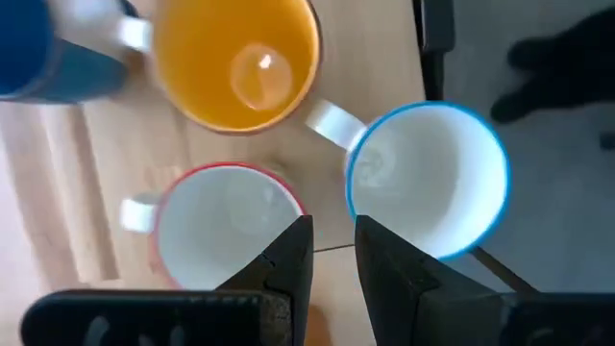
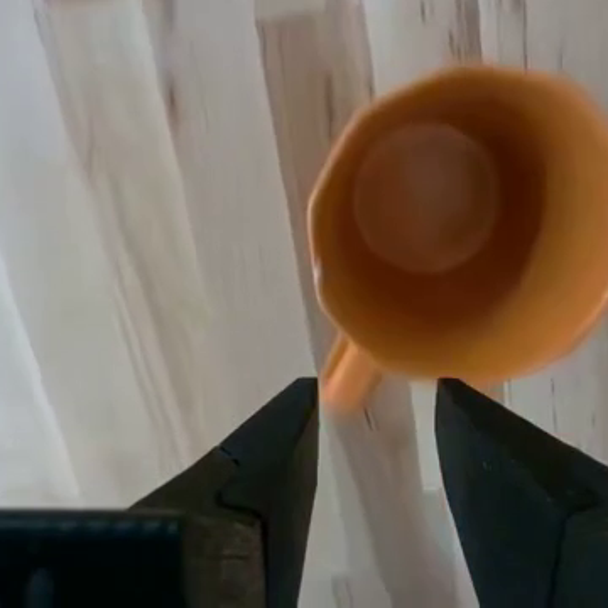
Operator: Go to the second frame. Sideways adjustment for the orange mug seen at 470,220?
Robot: Right by 0.048 m.
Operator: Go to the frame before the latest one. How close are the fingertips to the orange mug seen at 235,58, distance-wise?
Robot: Roughly 0.187 m.
